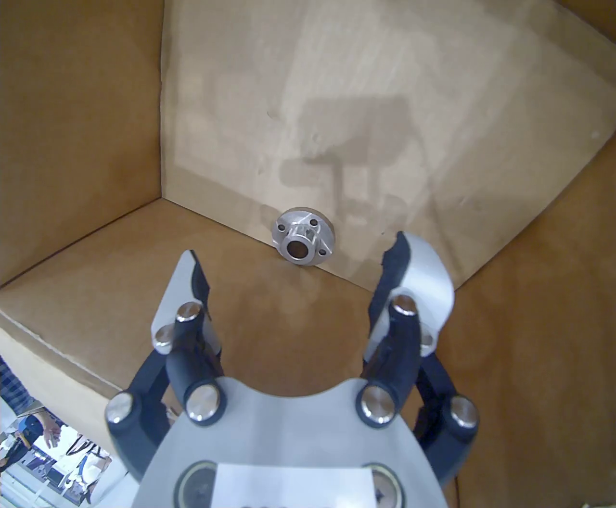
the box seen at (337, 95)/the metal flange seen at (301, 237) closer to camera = box
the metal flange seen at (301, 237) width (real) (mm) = 56
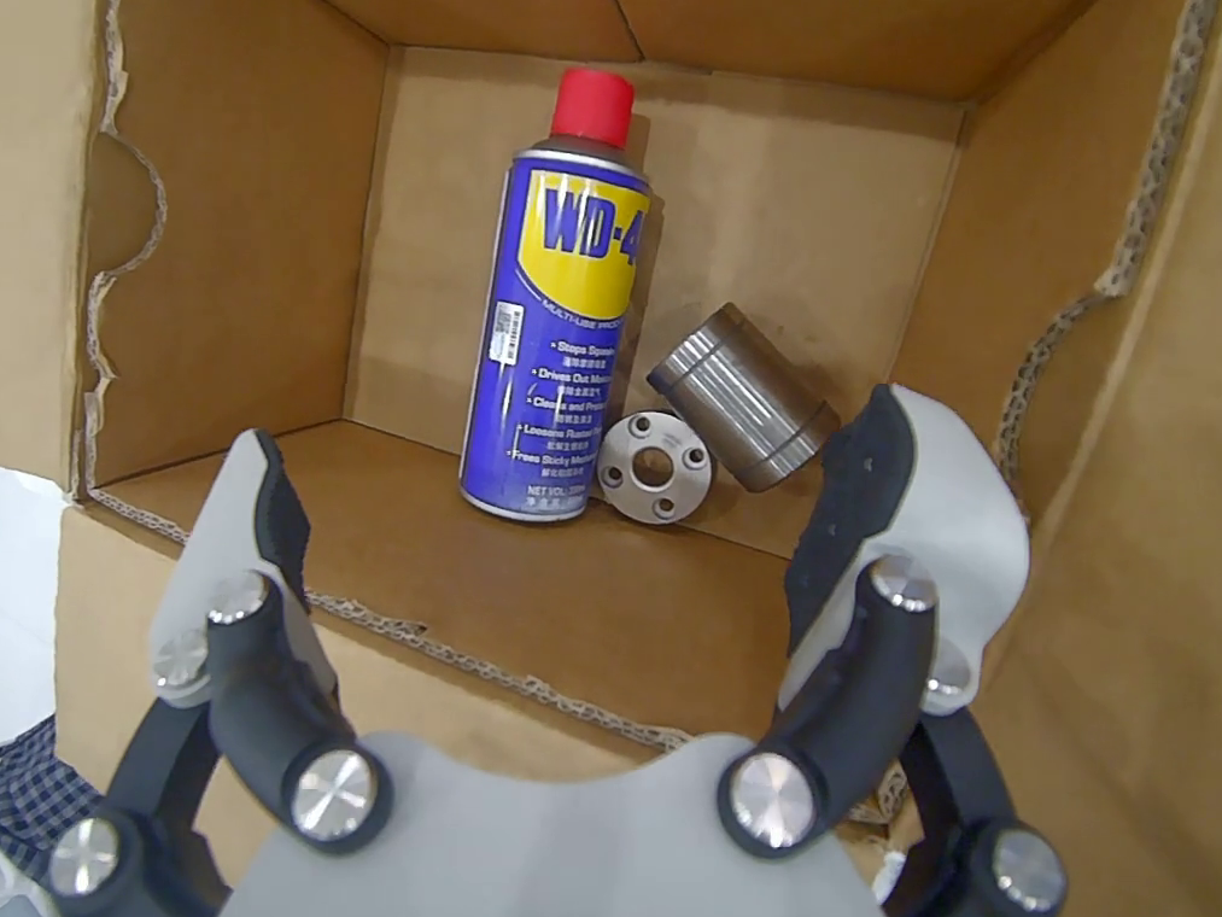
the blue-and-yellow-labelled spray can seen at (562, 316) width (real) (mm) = 62
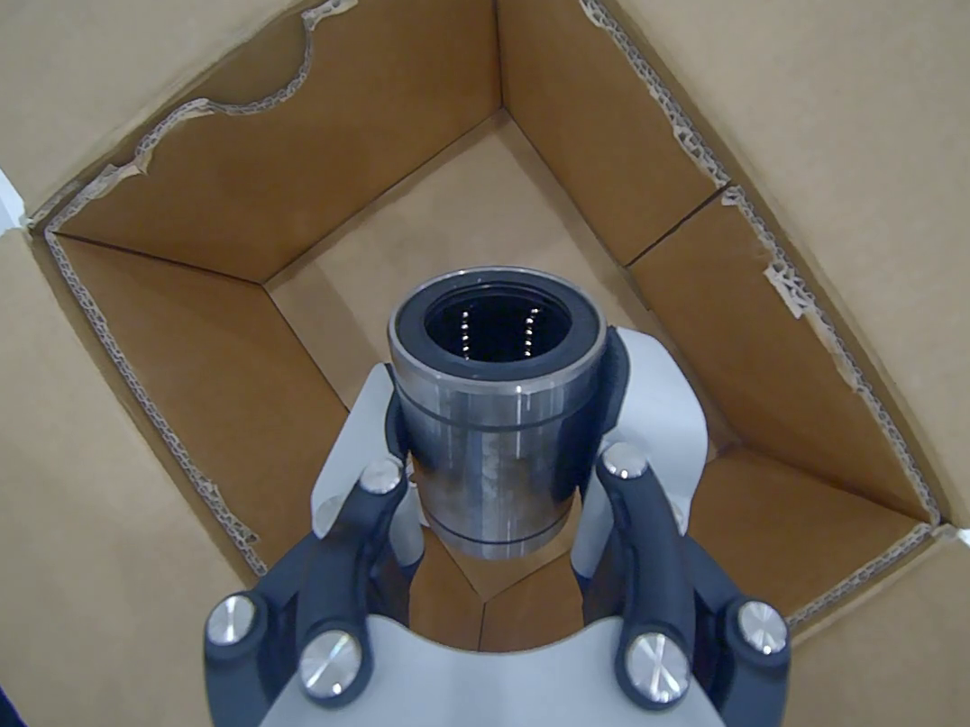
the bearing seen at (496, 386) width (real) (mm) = 45
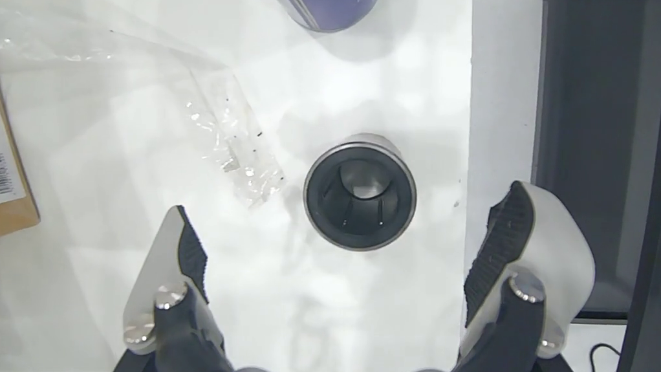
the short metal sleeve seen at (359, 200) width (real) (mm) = 50
